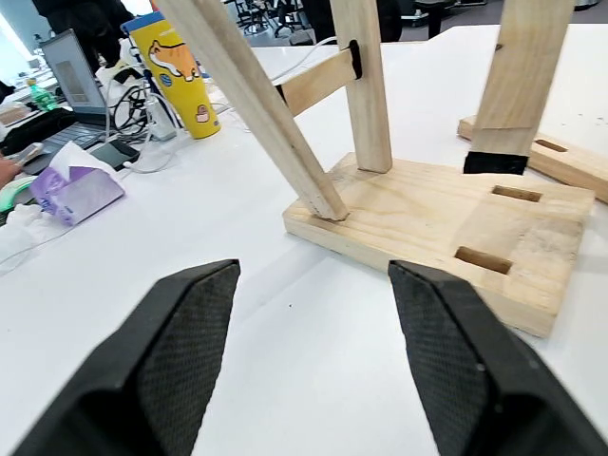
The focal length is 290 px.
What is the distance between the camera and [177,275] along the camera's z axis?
3.01 inches

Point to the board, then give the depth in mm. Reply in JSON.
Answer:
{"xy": [446, 222], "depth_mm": 236}

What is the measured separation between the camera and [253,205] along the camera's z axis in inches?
14.67

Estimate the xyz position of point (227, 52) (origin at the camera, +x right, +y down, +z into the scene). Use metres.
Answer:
(-0.048, -0.115, 0.169)

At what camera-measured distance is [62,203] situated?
444 mm

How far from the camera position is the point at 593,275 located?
20.2cm

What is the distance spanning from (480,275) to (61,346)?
14.80 inches

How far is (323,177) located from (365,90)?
4.13 inches

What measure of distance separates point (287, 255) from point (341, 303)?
0.274 ft

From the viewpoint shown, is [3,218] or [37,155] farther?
[37,155]

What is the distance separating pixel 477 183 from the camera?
262 mm

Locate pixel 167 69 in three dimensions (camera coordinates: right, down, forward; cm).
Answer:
(-25.7, -32.2, 52.0)

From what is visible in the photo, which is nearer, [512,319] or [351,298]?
[512,319]

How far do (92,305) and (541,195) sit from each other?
44.5 centimetres

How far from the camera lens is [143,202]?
0.457m

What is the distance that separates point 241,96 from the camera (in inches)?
7.56

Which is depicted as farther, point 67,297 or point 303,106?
point 67,297

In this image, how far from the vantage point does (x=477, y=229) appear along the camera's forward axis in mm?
224
